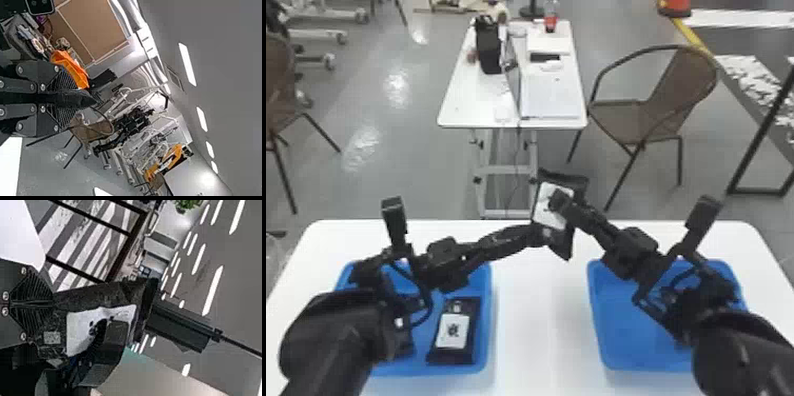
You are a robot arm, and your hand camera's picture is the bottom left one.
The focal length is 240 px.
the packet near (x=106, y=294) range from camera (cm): 22
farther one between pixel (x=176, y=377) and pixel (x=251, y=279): pixel (x=251, y=279)
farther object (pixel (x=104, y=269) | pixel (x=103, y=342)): pixel (x=104, y=269)
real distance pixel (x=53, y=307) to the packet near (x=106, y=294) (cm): 5
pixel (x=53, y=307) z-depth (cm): 20
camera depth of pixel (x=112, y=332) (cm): 22
